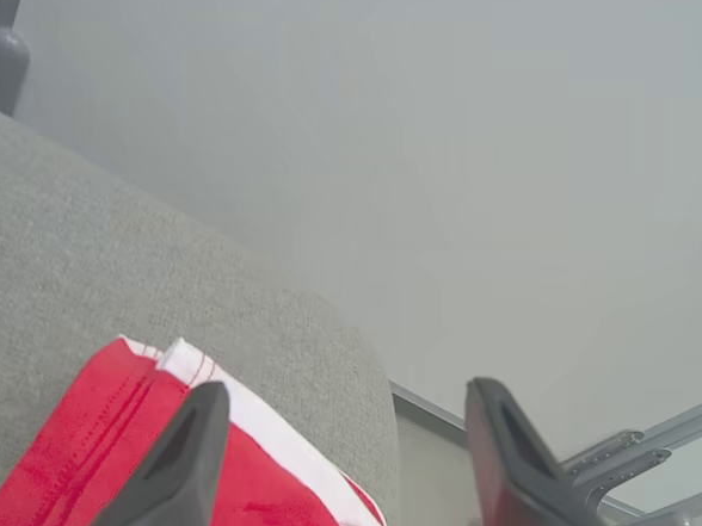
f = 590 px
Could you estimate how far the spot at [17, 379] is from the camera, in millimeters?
221 mm.
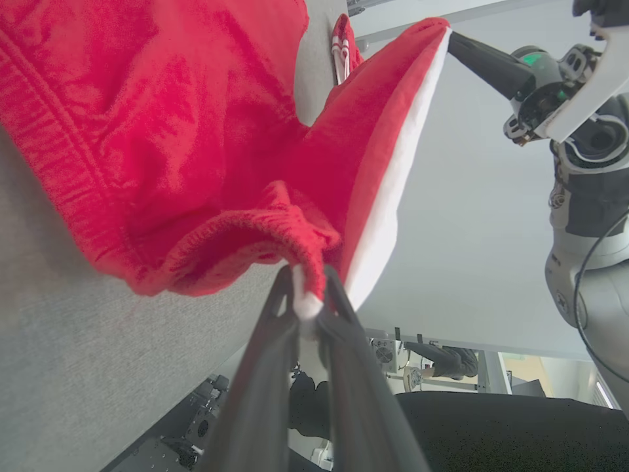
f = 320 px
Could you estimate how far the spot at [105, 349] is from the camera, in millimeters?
169 mm.
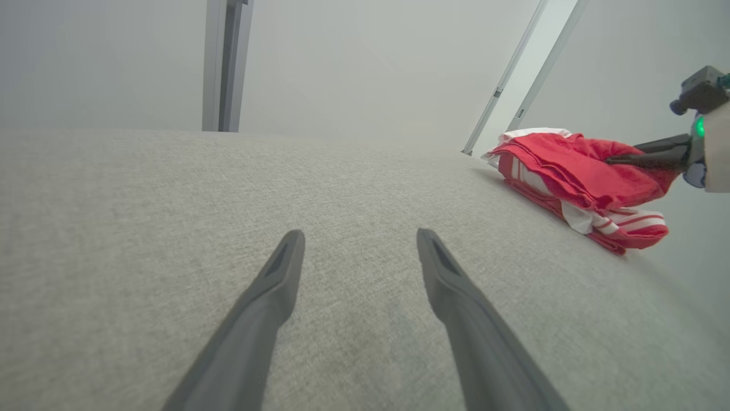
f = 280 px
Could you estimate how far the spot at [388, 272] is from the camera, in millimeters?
143 mm.
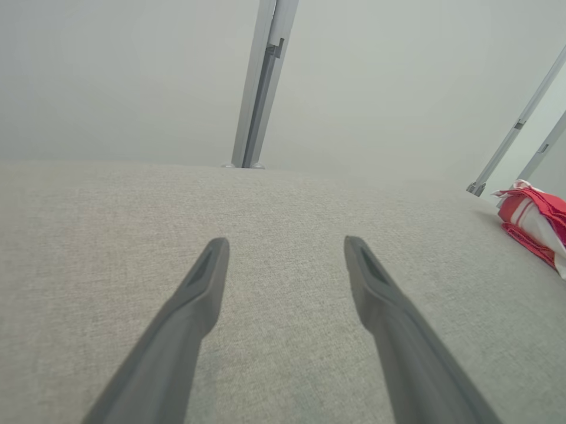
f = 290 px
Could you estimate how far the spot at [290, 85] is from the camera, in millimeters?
614 mm.
